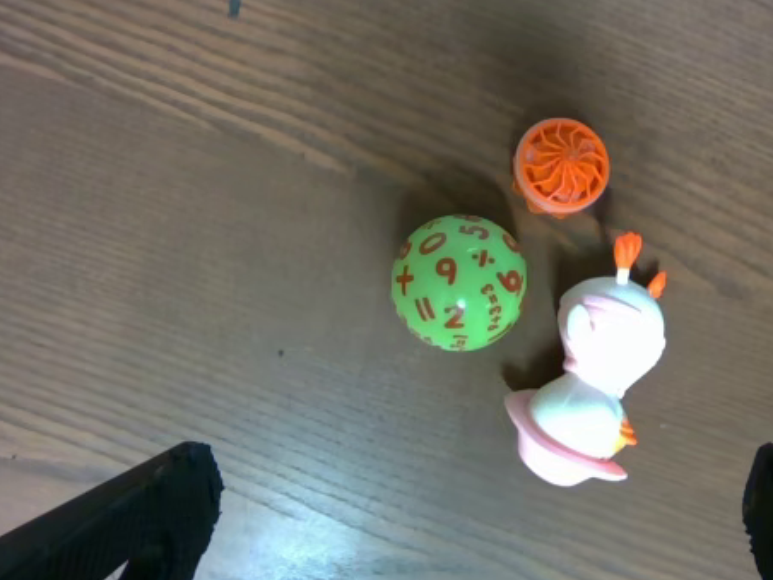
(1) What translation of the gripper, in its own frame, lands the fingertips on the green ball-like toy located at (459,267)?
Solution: The TCP reaches the green ball-like toy located at (459,267) after a tool-frame translation of 5 mm left, 30 mm down and 148 mm forward.
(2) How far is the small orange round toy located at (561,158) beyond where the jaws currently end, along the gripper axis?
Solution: The small orange round toy located at (561,158): 224 mm.
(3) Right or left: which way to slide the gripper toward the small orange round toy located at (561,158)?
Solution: Right for the small orange round toy located at (561,158).
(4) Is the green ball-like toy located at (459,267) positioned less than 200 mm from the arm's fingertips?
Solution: Yes
